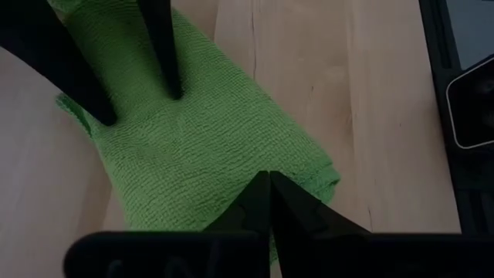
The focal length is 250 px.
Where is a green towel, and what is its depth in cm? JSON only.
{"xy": [186, 149], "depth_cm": 12.7}
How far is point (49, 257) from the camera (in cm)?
12.7
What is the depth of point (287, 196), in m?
0.08
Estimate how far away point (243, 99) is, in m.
0.14
